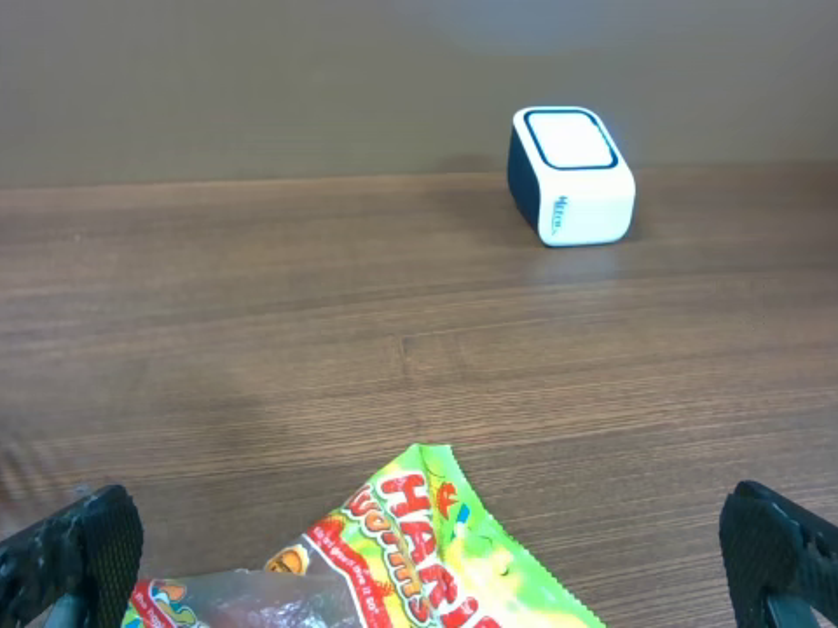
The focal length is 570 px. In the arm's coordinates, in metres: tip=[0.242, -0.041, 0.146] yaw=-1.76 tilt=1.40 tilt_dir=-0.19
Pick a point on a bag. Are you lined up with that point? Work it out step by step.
Bag: pixel (451, 525)
Where the gripper would land if lowered vertically: below the picture
Gap right in the picture ~ 0.015 m
Gap up in the picture ~ 0.088 m
Picture right, in the arm's axes = (cos(yaw), sin(yaw)) = (cos(-1.76), sin(-1.76)) = (-0.188, -0.982)
Picture up, in the arm's axes = (-sin(yaw), cos(yaw)) = (0.982, -0.188)
Move = gap right * picture right + gap up * picture up = 0.015 * (-0.188, -0.982) + 0.088 * (0.982, -0.188) = (0.084, -0.031) m
Target = tip + move = (0.242, -0.041) + (0.084, -0.031) = (0.326, -0.072) m
Distance to move = sqrt(0.084**2 + (-0.031)**2) = 0.090 m
Lined up (within 0.02 m)? 0.090 >= 0.02, so no
